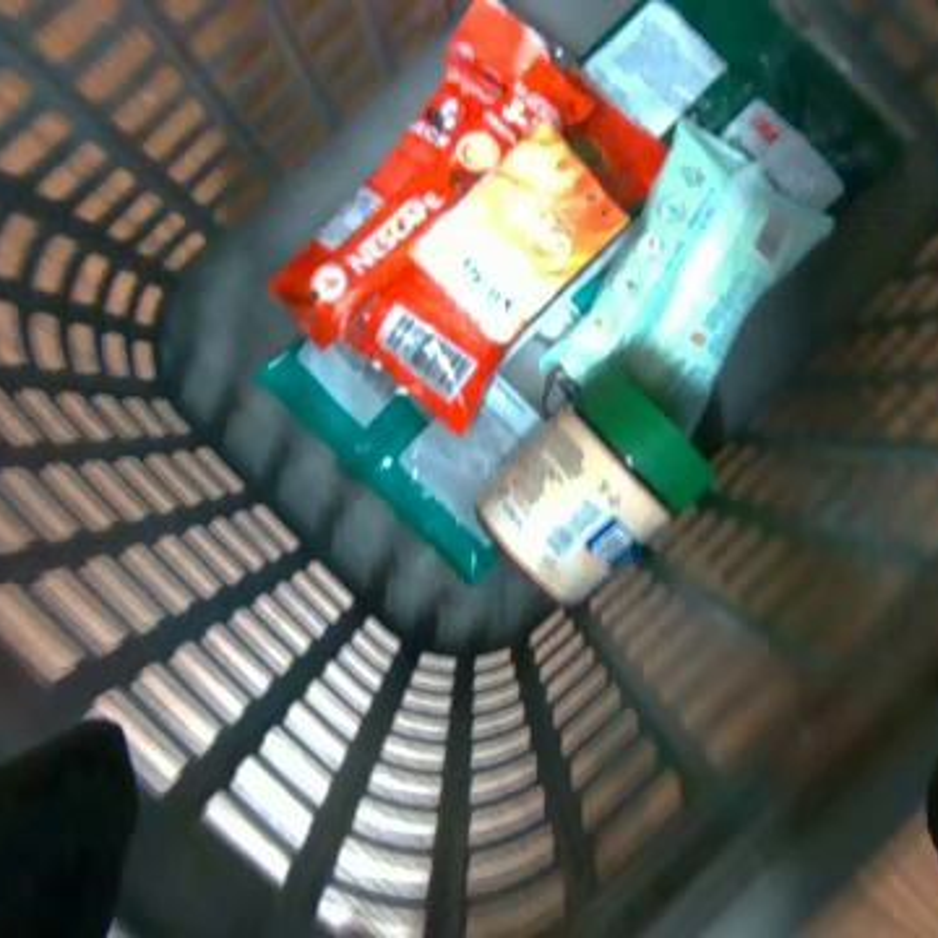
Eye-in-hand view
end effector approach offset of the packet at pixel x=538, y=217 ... 275 mm
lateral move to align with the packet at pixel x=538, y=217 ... right: 5 mm
